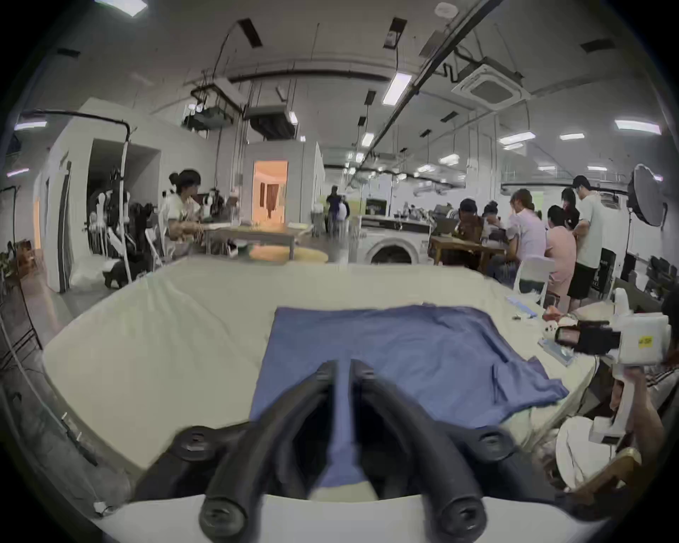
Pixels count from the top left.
- farther target (the spot at pixel <493, 187>, the spot at pixel <326, 348>): the spot at pixel <493, 187>
- the spot at pixel <457, 150> z-depth: 5.83 meters
- real distance the spot at pixel <229, 117> to the spot at pixel <457, 150>: 7.71 meters
- camera-nearest of the spot at pixel <400, 260> and the spot at pixel <229, 117>: the spot at pixel <400, 260>
- the spot at pixel <251, 133> range from camera: 4.97 meters
- Distance (the spot at pixel <326, 348>, the spot at pixel <251, 133>): 7.01 meters
